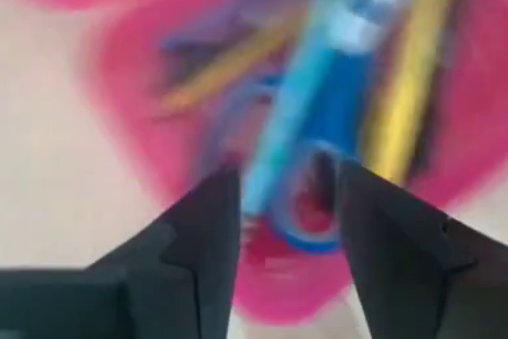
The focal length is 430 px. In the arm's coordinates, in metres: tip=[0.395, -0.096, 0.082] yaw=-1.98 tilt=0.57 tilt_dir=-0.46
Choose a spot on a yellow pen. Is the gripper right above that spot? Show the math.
Yellow pen: pixel (399, 110)
Going straight down, the gripper lands at: (265, 195)
Error right in the picture ~ 0.057 m
Error up in the picture ~ 0.036 m
Picture right, in the arm's axes = (cos(yaw), sin(yaw)) = (cos(-1.98), sin(-1.98)) = (-0.398, -0.917)
Picture up, in the arm's axes = (-sin(yaw), cos(yaw)) = (0.917, -0.398)
Move = error right * picture right + error up * picture up = 0.057 * (-0.398, -0.917) + 0.036 * (0.917, -0.398) = (0.010, -0.067) m
New position = tip + move = (0.395, -0.096) + (0.010, -0.067) = (0.405, -0.163) m
Distance to move = sqrt(0.010**2 + (-0.067)**2) = 0.068 m
Lined up (within 0.02 m)? 0.068 >= 0.02, so no
